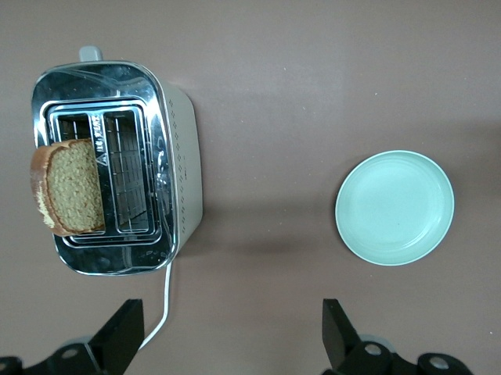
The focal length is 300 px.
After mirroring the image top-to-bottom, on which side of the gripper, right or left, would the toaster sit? left
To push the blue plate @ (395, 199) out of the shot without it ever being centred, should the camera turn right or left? left
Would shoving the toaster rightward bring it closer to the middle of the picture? yes
